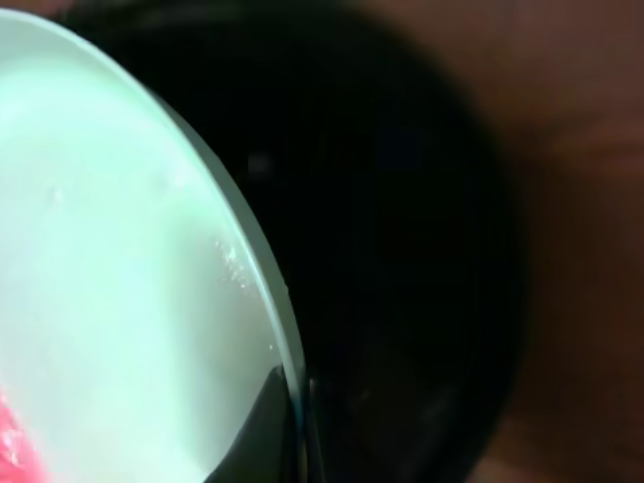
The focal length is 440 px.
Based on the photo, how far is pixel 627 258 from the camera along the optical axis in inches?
9.49

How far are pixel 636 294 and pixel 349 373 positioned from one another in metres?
0.15

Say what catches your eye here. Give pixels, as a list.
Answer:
- plate (65,255)

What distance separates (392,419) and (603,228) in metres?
0.15

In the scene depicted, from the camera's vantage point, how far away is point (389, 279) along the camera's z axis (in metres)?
0.23

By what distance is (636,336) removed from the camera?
23.0 cm

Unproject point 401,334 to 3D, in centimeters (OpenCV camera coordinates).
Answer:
(4.0, 4.8, 22.7)

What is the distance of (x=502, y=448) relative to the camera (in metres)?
0.22

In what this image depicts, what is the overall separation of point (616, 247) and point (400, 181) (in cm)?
11.9

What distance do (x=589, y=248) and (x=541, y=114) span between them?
0.271ft

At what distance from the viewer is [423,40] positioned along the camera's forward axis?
10.91 inches

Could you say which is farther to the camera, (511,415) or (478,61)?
(478,61)

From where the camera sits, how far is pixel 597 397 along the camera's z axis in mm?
222

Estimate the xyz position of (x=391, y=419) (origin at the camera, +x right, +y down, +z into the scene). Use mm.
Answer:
(33, 87, 217)

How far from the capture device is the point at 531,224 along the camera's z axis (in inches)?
9.56

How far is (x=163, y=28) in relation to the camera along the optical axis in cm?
27.2
